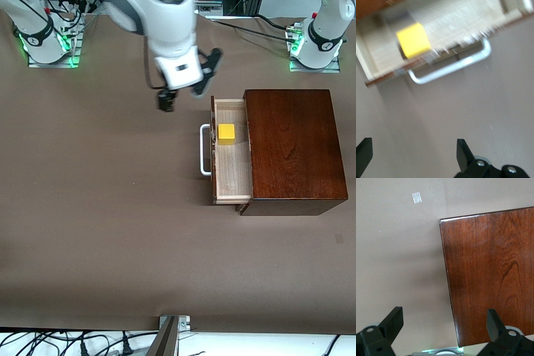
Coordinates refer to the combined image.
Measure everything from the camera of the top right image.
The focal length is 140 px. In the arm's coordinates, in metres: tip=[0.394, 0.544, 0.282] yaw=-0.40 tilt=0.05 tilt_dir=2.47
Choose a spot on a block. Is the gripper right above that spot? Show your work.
Block: pixel (413, 40)
Spot straight below the gripper: (426, 99)
Offset right in the image: about -0.015 m
Offset up in the image: about 0.140 m
Image right, in the arm's axes = (cos(yaw), sin(yaw)) = (cos(-0.40), sin(-0.40)) = (0.921, -0.389)
Image up, in the arm's axes = (-sin(yaw), cos(yaw)) = (0.389, 0.921)
Move = offset right * image right + offset up * image up = -0.015 * (0.921, -0.389) + 0.140 * (0.389, 0.921) = (0.041, 0.135) m
New position = tip + move = (0.394, 0.544) + (0.041, 0.135) = (0.435, 0.679) m
Length of the move = sqrt(0.041^2 + 0.135^2) = 0.141 m
Lined up (within 0.02 m)? 0.141 >= 0.02, so no
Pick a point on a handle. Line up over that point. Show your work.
Handle: pixel (454, 66)
Spot straight below the gripper: (426, 99)
Offset right in the image: about 0.064 m
Offset up in the image: about 0.093 m
Image right, in the arm's axes = (cos(yaw), sin(yaw)) = (cos(-0.40), sin(-0.40)) = (0.921, -0.389)
Image up, in the arm's axes = (-sin(yaw), cos(yaw)) = (0.389, 0.921)
Move = offset right * image right + offset up * image up = 0.064 * (0.921, -0.389) + 0.093 * (0.389, 0.921) = (0.095, 0.061) m
New position = tip + move = (0.394, 0.544) + (0.095, 0.061) = (0.489, 0.605) m
Length of the move = sqrt(0.095^2 + 0.061^2) = 0.113 m
Lined up already (within 0.02 m)? 0.113 >= 0.02, so no
